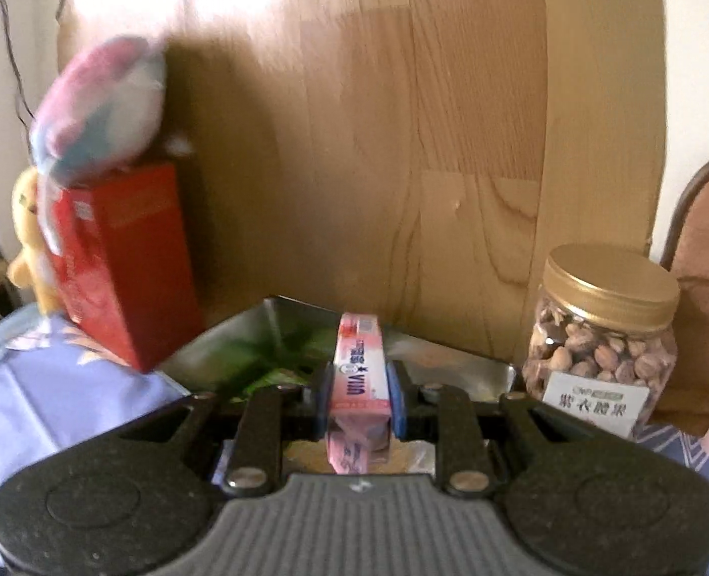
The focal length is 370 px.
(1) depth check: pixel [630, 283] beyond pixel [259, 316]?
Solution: No.
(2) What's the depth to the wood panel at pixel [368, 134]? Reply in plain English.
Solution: Its depth is about 26.0 centimetres.
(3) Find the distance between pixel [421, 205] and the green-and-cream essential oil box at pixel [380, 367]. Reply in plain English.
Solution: I can't spot any green-and-cream essential oil box.
